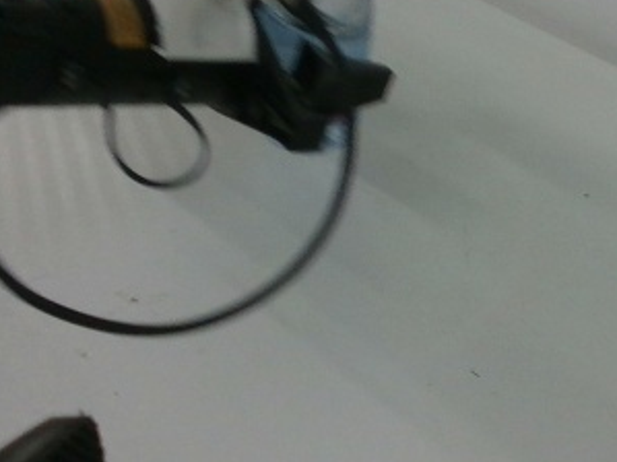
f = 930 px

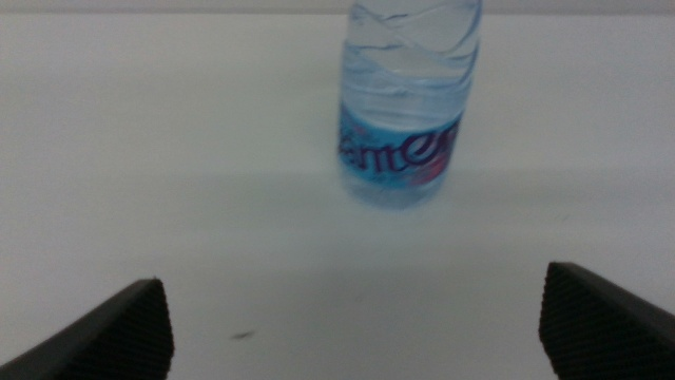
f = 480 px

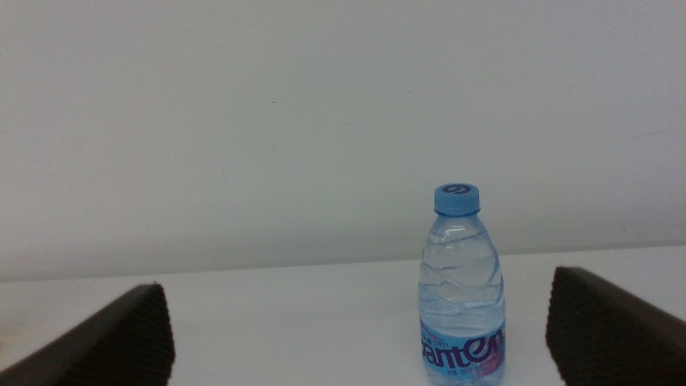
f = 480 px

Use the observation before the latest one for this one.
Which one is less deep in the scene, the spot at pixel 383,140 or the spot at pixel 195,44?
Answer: spot at pixel 383,140
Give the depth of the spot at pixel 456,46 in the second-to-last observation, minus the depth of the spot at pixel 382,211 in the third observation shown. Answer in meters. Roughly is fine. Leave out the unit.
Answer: -0.43
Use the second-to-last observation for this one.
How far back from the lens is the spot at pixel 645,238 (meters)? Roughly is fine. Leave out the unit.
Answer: 0.28
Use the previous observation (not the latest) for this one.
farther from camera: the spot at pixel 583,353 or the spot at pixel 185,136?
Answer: spot at pixel 185,136
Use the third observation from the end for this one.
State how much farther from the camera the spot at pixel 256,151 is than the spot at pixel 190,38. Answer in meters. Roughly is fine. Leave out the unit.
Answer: 0.15
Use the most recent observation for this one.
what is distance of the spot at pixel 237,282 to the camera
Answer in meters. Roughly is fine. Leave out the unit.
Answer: 0.59
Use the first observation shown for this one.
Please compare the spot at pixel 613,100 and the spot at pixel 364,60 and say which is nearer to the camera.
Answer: spot at pixel 364,60
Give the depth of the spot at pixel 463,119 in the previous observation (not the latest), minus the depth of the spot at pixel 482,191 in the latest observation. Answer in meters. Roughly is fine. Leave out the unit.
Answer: -0.28
